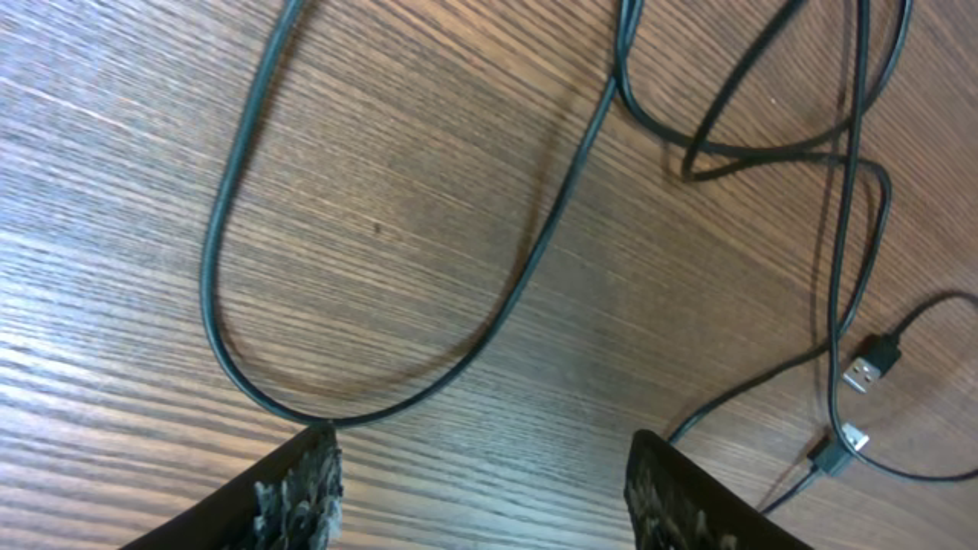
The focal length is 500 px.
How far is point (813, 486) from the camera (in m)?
0.28
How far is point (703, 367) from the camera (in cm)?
21.5
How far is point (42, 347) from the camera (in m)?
0.13
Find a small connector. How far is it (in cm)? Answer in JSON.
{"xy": [874, 361], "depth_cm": 24.3}
